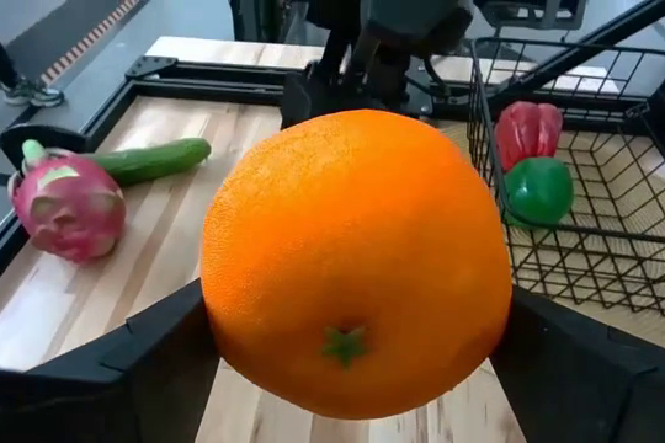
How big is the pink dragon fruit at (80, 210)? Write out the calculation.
Physical size ≈ 12.2 cm
Opposite edges: (8, 183), (124, 226)
Size in the image = √((124 - 8)² + (226 - 183)²) = 124 px
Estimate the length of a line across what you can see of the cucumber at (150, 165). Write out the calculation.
Physical size ≈ 3.6 cm
Opposite edges: (148, 148), (153, 179)
Size in the image = √((153 - 148)² + (179 - 148)²) = 31 px
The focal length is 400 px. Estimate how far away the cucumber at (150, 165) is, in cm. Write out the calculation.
Distance = focal length · physical size / size in the image = 400 · 3.6 / 31 = 46.5 cm
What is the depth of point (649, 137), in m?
0.523
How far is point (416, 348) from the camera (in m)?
0.080
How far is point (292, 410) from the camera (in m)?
0.309
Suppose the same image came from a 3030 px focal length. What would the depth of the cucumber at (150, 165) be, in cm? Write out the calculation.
Distance = focal length · physical size / size in the image = 3030 · 3.6 / 31 = 351.9 cm
